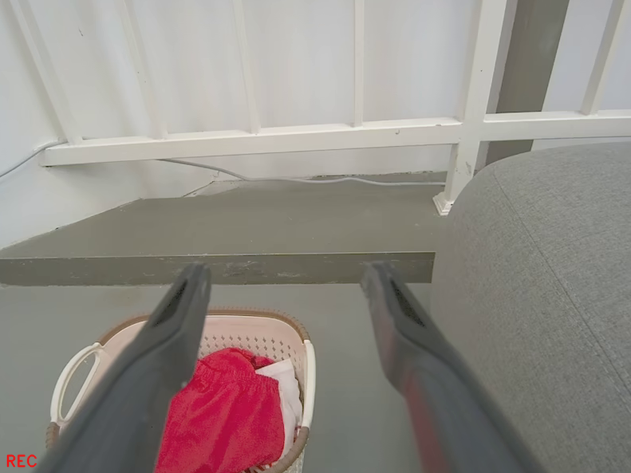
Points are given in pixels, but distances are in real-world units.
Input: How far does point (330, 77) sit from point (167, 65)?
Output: ~38.2 centimetres
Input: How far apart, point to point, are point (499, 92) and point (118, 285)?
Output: approx 94.9 centimetres
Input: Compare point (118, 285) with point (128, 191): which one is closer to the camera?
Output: I'd say point (118, 285).
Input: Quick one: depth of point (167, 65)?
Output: Roughly 88.2 centimetres.
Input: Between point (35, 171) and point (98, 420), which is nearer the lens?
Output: That's point (98, 420).
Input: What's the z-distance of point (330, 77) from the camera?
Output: Around 91.2 centimetres.
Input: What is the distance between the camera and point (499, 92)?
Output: Depth: 93.0 centimetres.
